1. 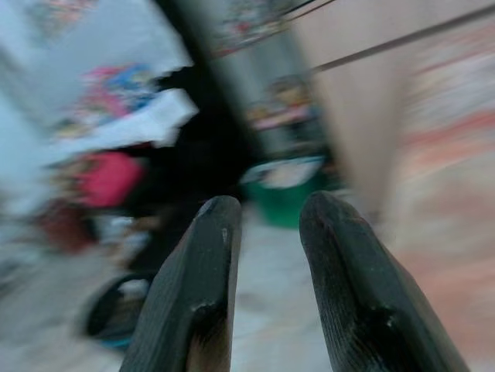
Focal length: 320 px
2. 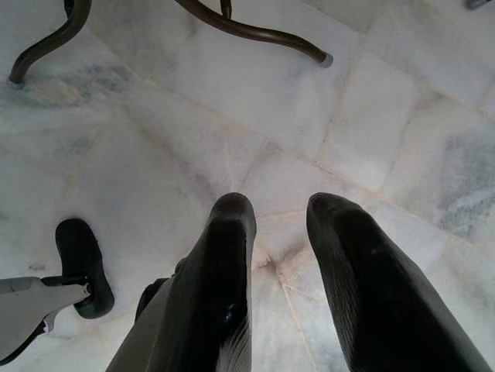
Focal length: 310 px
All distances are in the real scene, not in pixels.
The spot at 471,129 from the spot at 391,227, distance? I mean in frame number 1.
It comes to 17.6 cm.
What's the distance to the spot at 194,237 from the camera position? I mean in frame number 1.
7.3 cm from the camera.
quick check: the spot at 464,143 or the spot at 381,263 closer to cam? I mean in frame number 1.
Going with the spot at 381,263.
